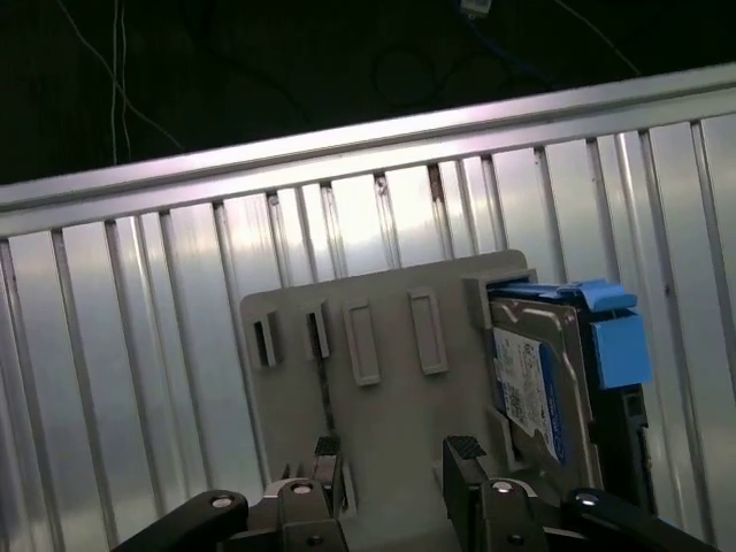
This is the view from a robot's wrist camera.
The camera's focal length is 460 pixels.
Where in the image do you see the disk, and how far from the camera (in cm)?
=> (541, 392), 22.8 cm
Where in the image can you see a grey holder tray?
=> (391, 403)
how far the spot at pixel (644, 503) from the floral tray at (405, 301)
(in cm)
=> I'd need a view that shows the floral tray, and this one doesn't.
